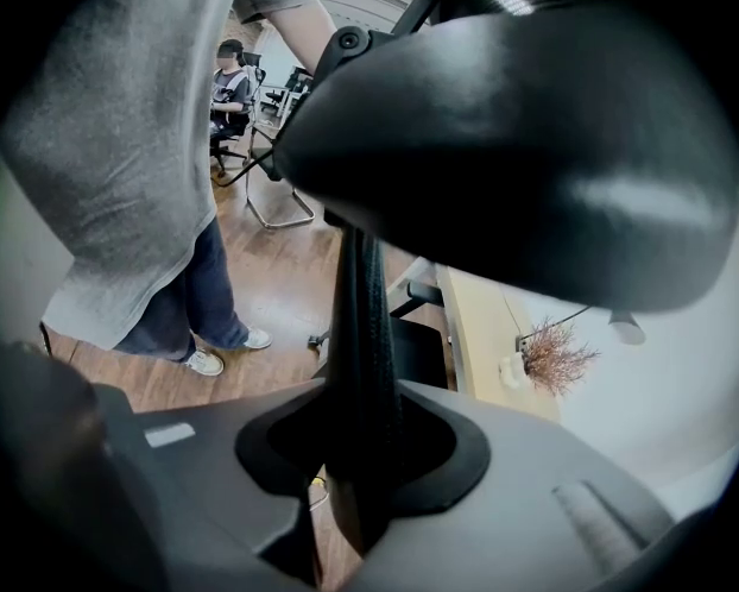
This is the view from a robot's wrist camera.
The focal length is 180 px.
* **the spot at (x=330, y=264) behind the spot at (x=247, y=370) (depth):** 0.59 m
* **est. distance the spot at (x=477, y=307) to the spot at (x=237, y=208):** 1.68 m
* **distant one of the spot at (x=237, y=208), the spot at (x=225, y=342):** The spot at (x=237, y=208)
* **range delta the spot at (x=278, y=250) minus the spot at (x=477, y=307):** 0.57 m
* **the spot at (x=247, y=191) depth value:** 1.18 m
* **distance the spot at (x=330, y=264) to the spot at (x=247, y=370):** 0.89 m
